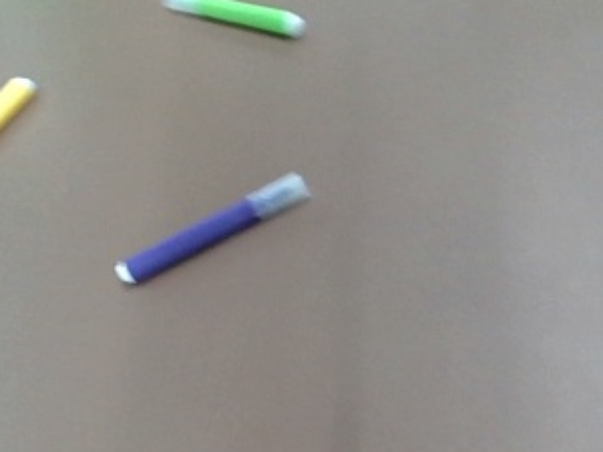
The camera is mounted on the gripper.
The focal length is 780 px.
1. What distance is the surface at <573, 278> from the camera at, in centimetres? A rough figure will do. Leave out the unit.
41
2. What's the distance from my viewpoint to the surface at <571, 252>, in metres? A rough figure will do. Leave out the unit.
0.42
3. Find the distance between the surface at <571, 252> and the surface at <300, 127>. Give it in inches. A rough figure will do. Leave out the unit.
8
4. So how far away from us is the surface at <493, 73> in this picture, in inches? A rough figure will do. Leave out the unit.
20
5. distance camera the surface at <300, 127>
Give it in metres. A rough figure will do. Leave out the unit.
0.54
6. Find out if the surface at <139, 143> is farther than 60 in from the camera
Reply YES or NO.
NO.
